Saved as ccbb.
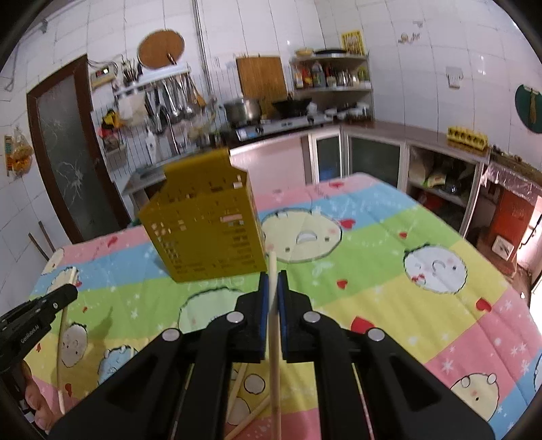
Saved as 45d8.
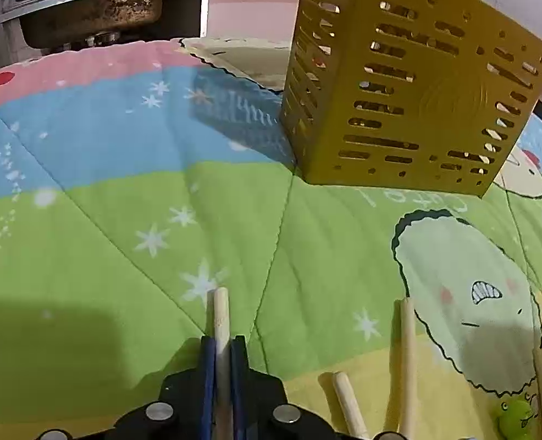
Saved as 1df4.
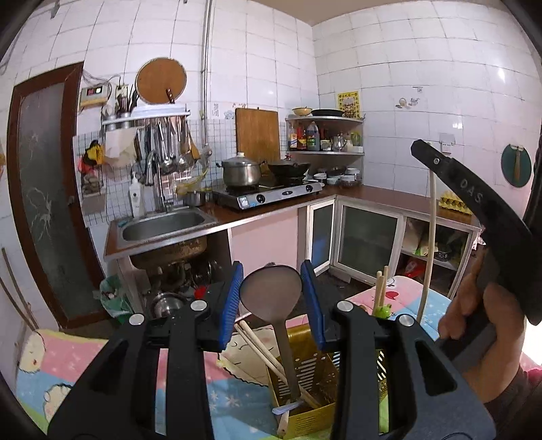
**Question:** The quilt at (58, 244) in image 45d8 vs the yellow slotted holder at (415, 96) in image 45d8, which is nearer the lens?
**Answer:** the quilt

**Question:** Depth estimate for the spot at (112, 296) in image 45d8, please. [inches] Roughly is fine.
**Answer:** 5 inches

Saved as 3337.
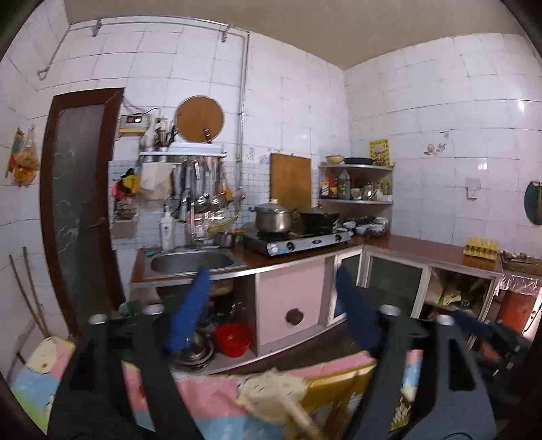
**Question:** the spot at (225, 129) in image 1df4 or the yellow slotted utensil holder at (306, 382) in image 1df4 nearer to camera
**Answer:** the yellow slotted utensil holder at (306, 382) in image 1df4

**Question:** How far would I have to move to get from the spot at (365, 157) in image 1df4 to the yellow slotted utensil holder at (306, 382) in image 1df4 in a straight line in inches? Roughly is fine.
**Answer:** 78 inches

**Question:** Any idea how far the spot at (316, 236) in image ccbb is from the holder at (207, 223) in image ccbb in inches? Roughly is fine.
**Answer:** 7 inches

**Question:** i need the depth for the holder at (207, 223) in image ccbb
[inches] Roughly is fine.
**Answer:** 10 inches

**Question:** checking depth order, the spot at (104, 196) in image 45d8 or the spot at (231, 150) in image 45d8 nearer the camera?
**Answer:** the spot at (104, 196) in image 45d8

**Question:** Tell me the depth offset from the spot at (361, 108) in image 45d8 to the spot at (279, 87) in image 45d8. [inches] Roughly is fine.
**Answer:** 4 inches

